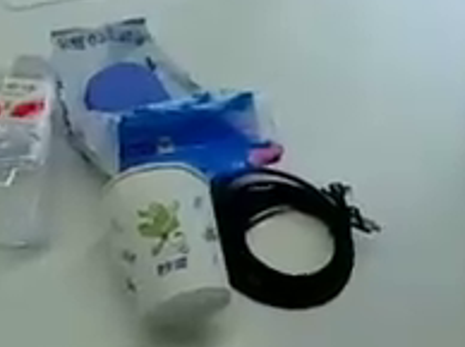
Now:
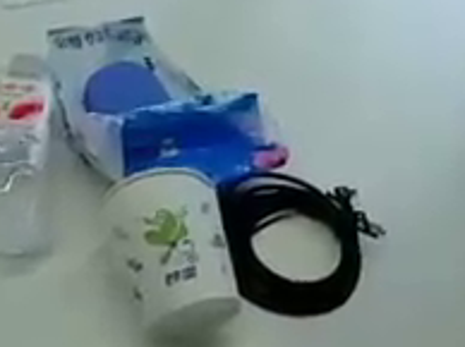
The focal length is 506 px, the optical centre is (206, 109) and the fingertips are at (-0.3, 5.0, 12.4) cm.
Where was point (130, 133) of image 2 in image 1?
[127, 131]
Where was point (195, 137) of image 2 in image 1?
[192, 135]
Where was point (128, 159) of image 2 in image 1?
[124, 154]
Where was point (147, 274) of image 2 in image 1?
[140, 264]
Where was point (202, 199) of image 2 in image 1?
[195, 194]
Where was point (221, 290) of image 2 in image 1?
[211, 281]
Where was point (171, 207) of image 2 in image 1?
[164, 200]
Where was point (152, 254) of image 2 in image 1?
[145, 246]
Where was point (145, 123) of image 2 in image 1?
[142, 121]
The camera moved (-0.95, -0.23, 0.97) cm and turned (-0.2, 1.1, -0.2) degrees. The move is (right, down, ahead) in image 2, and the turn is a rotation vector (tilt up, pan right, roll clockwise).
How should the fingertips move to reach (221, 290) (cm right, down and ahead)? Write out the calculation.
In image 1: (211, 281)
Lens distortion: small
Corrected for the turn = (211, 281) rotated by (0.2, -1.1, 0.2) degrees = (201, 279)
Disparity in x = 201 − 221 = -20 px
Pixels from centre = 201 − 206 = -5 px
Depth = (focal length × move right − pixels from centre × move ahead) ÷ disparity = (506 × (-0.95) − (-5) × 0.97) ÷ (-20) = (-480.7 − (-4.85)) ÷ (-20) = -475.85 ÷ (-20) = 23.8 cm
Right of the camera ≈ 0.8 cm
Down from the camera ≈ 8.9 cm
Offset = (right, down, depth) − fingertips = (0.8, 8.9, 23.8) − (-0.3, 5.0, 12.4) = (1.1, 3.9, 11.4) cm
Between the fingers? no
